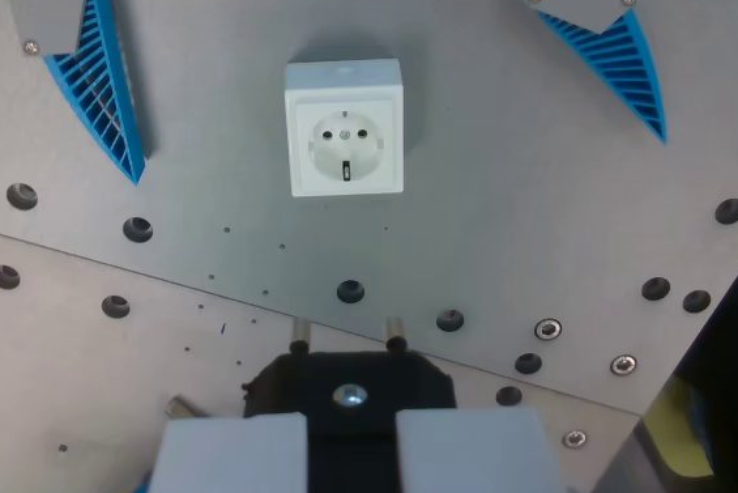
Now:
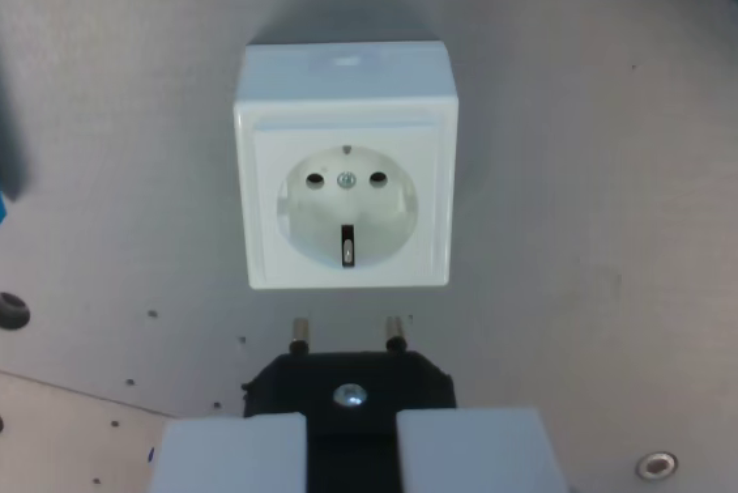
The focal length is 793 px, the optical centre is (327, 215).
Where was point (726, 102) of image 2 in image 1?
[560, 89]
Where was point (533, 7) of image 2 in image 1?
[446, 37]
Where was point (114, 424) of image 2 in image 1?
[200, 307]
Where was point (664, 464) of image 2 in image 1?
[553, 328]
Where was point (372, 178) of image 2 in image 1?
[359, 133]
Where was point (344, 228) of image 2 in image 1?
[344, 162]
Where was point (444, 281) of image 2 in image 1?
[400, 190]
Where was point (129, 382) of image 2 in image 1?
[211, 277]
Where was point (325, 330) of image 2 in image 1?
[334, 238]
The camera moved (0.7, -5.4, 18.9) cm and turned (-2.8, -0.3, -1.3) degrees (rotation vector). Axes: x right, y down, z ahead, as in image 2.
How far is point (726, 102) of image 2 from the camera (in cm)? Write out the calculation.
In image 1: (560, 89)
Lens distortion: small
Without the rotation = (560, 89) rotated by (2.8, 0.3, 1.3) degrees = (570, 54)
Parallax in x = 570 - 726 = -156 px
Pixels from centre = 570 - 327 = 243 px
Depth = (focal length × move right - pixels from centre × move ahead) / parallax = (793 × 0.7 - 243 × 18.9) / (-156) = (555.1 - 4592.7) / (-156) = -4037.6 / (-156) = 25.9 cm
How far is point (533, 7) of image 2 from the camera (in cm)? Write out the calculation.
In image 1: (446, 37)
Lens distortion: small
Without the rotation = (446, 37) rotated by (2.8, 0.3, 1.3) degrees = (456, -2)
Parallax in x = 456 - 533 = -77 px
Pixels from centre = 456 - 327 = 129 px
Depth = (focal length × move right - pixels from centre × move ahead) / parallax = (793 × 0.7 - 129 × 18.9) / (-77) = (555.1 - 2438.1) / (-77) = -1883 / (-77) = 24.5 cm
